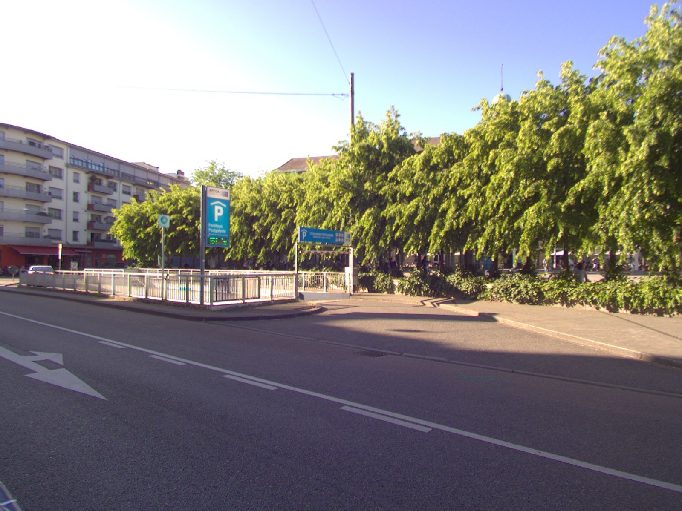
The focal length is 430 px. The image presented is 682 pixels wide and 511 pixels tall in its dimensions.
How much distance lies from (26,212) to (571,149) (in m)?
52.3

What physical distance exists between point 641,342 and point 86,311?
15354 mm

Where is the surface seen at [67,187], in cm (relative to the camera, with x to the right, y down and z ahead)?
(-3903, -946, 5817)

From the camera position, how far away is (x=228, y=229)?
1457 centimetres

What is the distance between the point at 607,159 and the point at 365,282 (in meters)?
11.9

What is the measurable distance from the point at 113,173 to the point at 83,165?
612 cm

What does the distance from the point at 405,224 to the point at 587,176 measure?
6.57m

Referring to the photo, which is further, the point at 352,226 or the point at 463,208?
the point at 352,226

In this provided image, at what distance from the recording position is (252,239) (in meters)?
28.0

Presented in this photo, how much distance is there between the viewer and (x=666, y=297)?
467 inches

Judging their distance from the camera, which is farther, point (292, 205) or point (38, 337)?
point (292, 205)

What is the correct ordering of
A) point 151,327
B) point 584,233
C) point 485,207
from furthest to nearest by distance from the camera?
point 485,207 > point 584,233 > point 151,327

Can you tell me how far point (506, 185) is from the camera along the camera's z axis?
1429 cm

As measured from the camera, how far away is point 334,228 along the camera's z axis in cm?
2173

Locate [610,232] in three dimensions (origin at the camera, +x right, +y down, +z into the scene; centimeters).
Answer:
(745, -63, 1239)

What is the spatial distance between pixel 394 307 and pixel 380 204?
573 cm

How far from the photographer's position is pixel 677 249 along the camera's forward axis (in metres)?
11.1

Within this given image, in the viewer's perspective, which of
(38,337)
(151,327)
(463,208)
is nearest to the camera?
(38,337)

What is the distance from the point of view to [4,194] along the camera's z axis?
4868 centimetres

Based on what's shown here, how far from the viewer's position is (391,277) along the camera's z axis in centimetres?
2088

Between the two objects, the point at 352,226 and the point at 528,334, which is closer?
the point at 528,334

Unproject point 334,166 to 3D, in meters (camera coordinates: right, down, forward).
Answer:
(-0.38, -4.61, 22.69)

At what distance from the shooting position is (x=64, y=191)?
189 ft
